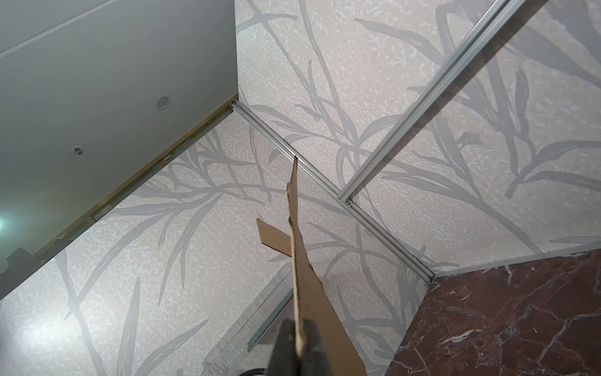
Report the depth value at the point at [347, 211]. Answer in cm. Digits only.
102.2
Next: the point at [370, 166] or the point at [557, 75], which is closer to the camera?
point at [557, 75]
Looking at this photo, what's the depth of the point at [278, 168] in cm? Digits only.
103.8
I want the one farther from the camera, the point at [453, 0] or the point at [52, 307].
point at [52, 307]
